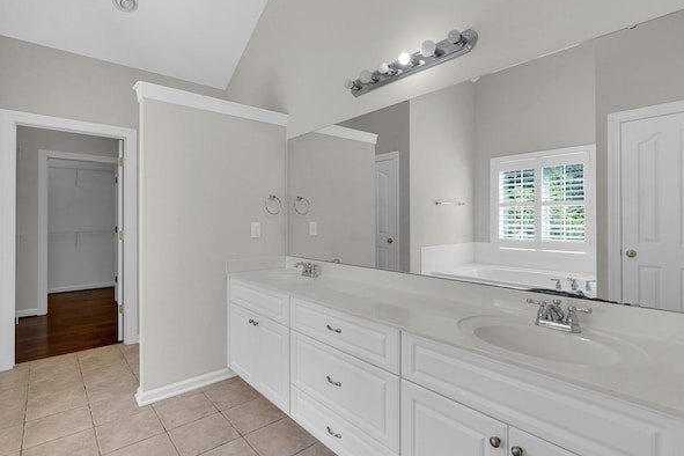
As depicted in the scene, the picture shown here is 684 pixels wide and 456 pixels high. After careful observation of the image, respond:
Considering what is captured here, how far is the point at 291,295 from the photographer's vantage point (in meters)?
1.98

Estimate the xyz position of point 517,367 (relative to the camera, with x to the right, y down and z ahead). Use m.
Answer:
(0.49, 0.39, 1.03)

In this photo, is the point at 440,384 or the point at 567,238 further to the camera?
the point at 567,238

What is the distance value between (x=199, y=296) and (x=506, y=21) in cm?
241

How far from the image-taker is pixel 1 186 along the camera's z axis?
9.15 ft

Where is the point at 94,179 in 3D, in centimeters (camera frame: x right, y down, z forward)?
(-418, -81, 600)

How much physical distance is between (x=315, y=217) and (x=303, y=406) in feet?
4.27

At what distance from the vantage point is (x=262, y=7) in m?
3.07

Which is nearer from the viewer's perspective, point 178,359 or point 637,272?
point 637,272

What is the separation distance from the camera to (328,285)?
88.3 inches

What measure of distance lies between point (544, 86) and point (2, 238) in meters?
3.80

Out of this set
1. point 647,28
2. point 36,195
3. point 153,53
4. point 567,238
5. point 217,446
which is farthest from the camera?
point 36,195

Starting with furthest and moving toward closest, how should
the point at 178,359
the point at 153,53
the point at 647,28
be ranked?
the point at 153,53, the point at 178,359, the point at 647,28

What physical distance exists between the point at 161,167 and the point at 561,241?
2294 mm

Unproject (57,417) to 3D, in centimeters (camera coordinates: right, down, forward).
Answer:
(-173, 115, 219)

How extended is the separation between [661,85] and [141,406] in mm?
3052

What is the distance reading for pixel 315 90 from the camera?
2.62 m

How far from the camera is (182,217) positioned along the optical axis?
2447 millimetres

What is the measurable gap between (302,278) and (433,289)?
3.35 ft

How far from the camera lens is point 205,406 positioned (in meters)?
2.33

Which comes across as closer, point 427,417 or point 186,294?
point 427,417

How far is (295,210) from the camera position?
2.89 m

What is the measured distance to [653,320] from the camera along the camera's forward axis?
1238 millimetres
